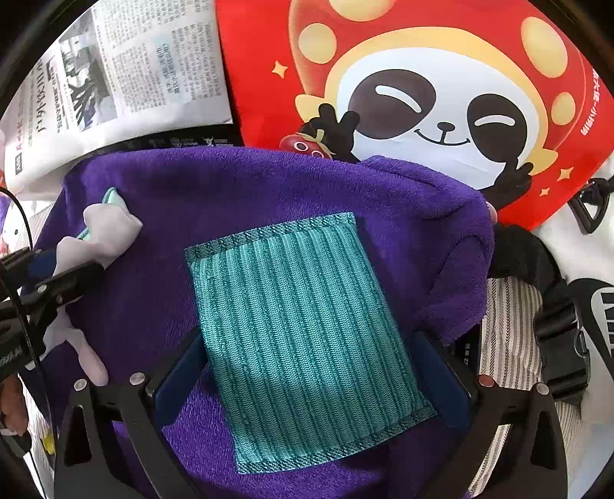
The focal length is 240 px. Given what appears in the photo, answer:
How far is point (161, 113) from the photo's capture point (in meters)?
0.107

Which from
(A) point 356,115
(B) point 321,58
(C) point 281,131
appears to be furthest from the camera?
(C) point 281,131

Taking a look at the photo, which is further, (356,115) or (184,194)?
(184,194)

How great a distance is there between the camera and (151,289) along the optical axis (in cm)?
11.9

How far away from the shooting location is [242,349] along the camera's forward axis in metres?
0.095

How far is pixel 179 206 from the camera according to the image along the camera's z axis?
0.136m

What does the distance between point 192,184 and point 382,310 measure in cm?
13.2

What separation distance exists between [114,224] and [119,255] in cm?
2.1

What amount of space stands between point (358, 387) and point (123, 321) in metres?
0.141

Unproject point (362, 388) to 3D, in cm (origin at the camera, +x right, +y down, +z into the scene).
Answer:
(2.2, 5.5, 9.0)

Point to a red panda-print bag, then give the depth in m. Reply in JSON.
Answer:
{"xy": [422, 96], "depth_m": 0.077}

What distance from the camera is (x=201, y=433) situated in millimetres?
87

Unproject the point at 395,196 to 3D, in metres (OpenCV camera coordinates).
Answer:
(0.043, -0.033, 0.114)

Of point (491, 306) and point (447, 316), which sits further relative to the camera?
point (491, 306)

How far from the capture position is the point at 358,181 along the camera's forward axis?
114 mm

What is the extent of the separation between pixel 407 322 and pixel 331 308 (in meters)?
0.039

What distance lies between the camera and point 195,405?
92 mm

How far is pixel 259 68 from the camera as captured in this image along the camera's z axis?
0.278ft

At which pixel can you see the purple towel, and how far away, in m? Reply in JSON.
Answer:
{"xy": [269, 184], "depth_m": 0.125}
